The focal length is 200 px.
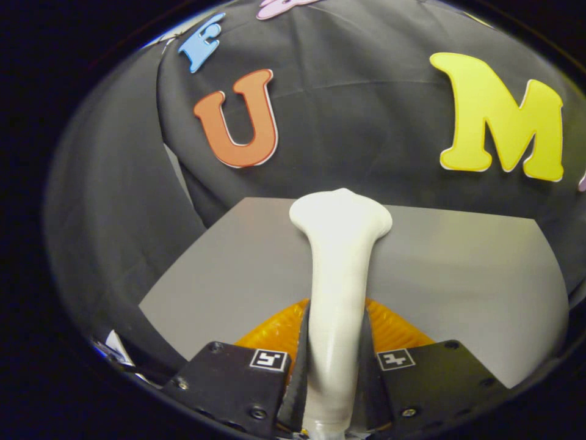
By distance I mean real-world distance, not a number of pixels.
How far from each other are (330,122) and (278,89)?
160mm

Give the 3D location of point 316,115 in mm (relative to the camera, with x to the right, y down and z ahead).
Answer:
(37, -254, 362)

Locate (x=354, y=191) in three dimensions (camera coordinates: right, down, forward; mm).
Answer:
(144, -78, 443)

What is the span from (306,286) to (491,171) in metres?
0.440

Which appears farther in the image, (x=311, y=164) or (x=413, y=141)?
(x=311, y=164)

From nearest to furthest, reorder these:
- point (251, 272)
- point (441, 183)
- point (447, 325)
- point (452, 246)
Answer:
point (447, 325) → point (452, 246) → point (251, 272) → point (441, 183)

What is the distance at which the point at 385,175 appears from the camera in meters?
0.384

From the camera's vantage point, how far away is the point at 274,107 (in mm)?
387

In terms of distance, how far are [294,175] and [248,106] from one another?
246 millimetres

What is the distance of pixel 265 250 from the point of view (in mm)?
210

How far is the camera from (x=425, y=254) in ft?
0.458

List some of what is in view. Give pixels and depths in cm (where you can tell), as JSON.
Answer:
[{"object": "counter", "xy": [467, 268], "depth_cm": 10.9}, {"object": "garment steamer", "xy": [337, 268]}, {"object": "black cloth wall", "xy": [357, 122], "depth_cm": 33.6}]

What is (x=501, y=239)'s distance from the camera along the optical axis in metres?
0.110

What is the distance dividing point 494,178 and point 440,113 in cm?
20.1

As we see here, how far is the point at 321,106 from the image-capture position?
342mm

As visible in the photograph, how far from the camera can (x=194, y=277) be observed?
204mm

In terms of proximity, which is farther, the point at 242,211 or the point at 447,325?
the point at 242,211

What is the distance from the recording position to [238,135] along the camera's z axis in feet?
1.561
